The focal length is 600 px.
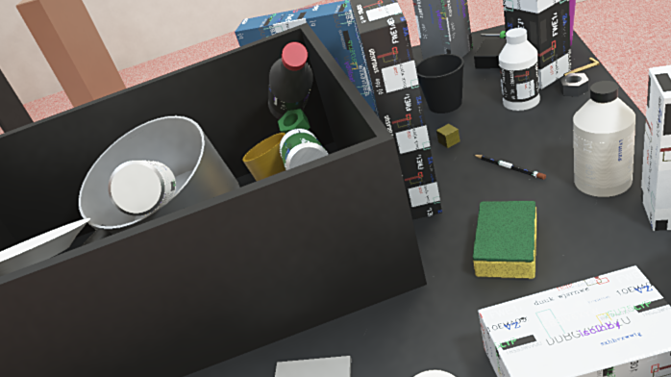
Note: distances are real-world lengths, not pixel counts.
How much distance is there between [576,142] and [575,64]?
0.346m

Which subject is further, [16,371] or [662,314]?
[16,371]

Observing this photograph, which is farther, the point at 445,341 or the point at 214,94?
the point at 214,94

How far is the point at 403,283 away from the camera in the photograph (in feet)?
2.405

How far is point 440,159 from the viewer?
0.943 m

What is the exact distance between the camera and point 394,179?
645 mm

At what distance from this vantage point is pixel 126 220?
903mm

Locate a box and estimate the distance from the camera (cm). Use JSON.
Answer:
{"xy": [395, 86], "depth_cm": 72.1}

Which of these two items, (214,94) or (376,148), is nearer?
(376,148)

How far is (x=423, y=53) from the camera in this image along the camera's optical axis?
120.7 centimetres

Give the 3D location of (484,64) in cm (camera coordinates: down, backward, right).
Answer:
(-23.0, -112.6, 27.7)

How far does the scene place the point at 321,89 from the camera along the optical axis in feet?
3.132

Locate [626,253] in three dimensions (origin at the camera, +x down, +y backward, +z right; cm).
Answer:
(7.5, -71.1, 33.6)

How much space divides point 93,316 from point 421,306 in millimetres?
376

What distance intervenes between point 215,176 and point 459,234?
33.5 centimetres

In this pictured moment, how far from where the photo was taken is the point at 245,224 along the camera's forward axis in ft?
2.050

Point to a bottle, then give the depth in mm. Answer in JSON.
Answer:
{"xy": [289, 81], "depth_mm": 771}

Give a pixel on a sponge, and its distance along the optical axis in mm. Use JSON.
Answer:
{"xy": [506, 239], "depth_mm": 727}

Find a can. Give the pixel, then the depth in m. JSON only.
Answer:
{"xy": [140, 187], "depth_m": 0.689}

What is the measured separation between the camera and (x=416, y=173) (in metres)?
0.799

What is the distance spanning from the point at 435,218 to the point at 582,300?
26.9 cm
